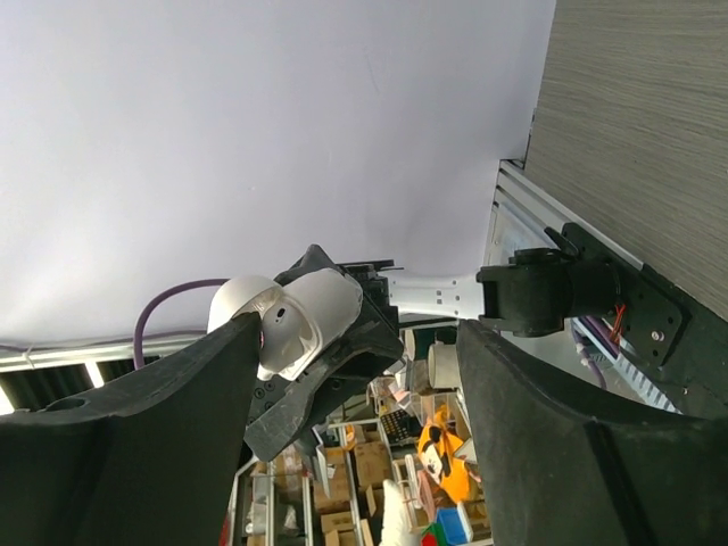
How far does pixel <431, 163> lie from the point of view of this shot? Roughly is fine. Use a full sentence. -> As far as I can tell, pixel <431, 163> is 71cm from the camera.
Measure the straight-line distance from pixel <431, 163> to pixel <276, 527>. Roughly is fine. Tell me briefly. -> distance from pixel <431, 163> to pixel <276, 527> is roughly 335cm
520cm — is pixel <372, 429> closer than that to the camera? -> Yes.
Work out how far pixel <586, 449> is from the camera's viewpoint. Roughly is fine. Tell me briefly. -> From the viewpoint of this photo, pixel <586, 449> is 6cm away.
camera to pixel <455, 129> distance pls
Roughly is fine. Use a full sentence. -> From where the picture was taken, pixel <455, 129> is about 69cm away.
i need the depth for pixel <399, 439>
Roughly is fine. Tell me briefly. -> Pixel <399, 439> is at a depth of 356cm.
